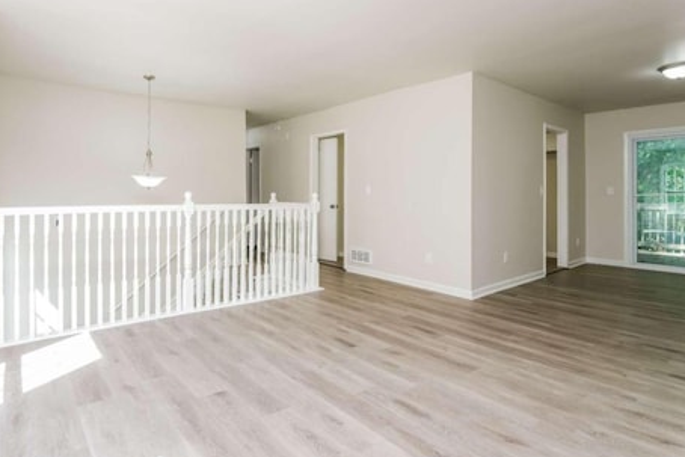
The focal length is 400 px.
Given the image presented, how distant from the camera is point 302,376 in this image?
2.59 metres

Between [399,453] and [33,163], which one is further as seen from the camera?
[33,163]

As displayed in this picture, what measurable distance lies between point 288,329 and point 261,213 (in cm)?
152

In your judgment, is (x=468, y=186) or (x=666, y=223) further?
(x=666, y=223)

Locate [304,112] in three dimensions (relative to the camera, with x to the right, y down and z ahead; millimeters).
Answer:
(-668, -1945, 6558)

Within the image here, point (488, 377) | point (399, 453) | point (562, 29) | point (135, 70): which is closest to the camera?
point (399, 453)

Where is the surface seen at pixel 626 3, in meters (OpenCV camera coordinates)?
(1.95, -1.57, 2.92)

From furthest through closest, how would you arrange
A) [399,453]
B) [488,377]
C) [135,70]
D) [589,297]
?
1. [589,297]
2. [135,70]
3. [488,377]
4. [399,453]

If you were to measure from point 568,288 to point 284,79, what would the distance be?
427 cm

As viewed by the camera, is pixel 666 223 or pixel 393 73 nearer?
pixel 393 73

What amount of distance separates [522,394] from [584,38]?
9.66ft

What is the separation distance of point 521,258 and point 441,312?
6.65 ft

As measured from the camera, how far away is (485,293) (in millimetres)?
4841

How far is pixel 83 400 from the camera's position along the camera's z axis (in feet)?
7.01

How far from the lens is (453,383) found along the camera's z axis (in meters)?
2.60

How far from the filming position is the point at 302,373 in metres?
2.63

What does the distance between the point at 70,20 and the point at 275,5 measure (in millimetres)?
1643

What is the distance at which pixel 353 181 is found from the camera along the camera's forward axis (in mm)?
5971

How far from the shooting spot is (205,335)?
321 cm

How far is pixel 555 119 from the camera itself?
20.3 ft

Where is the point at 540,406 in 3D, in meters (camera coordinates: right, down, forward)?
(1.04, 0.94, 2.39)

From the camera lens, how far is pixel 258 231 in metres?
4.53

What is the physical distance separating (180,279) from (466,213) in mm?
3088
